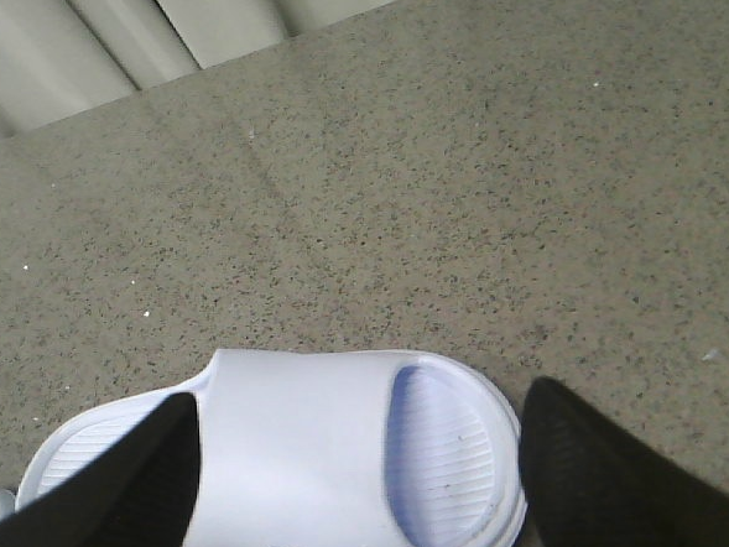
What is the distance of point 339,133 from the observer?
0.434 meters

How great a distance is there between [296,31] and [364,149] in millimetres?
224

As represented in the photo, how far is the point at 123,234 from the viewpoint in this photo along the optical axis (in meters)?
0.456

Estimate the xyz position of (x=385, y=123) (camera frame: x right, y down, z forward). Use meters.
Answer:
(0.015, -0.105, 0.421)

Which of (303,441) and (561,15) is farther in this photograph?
(561,15)

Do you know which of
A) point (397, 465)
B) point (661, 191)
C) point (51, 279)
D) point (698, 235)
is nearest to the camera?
point (397, 465)

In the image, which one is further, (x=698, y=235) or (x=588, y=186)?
(x=588, y=186)

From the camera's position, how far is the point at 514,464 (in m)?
0.218

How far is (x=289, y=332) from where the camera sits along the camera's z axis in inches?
13.09

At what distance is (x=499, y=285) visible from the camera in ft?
0.986

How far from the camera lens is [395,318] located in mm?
311

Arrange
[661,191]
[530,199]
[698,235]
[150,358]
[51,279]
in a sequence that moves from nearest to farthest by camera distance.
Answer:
1. [698,235]
2. [661,191]
3. [530,199]
4. [150,358]
5. [51,279]

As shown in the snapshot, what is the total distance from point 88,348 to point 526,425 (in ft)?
1.135

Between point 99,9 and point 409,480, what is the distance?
0.522 m

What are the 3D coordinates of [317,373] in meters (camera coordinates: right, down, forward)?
(-0.019, 0.041, 0.251)

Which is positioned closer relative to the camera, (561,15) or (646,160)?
(646,160)

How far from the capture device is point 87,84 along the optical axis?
2.001 ft

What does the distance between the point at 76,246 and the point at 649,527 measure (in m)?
0.477

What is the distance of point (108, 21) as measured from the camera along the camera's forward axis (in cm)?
56.4

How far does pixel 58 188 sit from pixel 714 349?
0.519m

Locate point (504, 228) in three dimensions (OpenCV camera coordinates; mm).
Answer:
(74, -24, 322)

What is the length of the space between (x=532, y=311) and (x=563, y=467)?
19.8 centimetres

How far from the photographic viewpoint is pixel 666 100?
33.7cm
